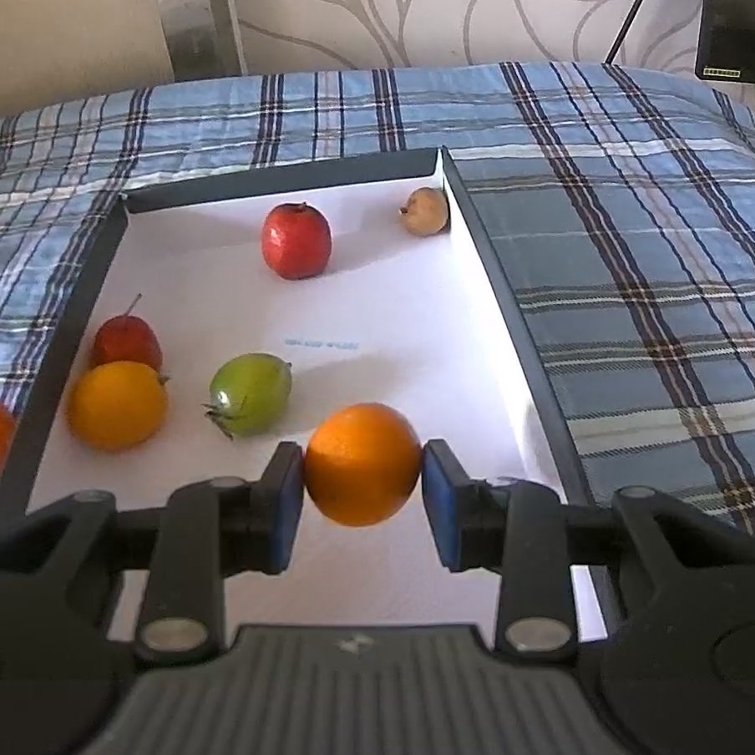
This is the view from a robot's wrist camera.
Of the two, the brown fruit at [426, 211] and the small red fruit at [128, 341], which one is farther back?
The brown fruit.

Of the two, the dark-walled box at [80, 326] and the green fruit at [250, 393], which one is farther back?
The dark-walled box.

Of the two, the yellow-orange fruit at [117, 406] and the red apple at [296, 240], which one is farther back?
The red apple.

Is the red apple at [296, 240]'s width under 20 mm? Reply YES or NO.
NO.

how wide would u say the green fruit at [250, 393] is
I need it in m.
0.028 m.

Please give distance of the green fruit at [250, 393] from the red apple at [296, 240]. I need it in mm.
91 mm.

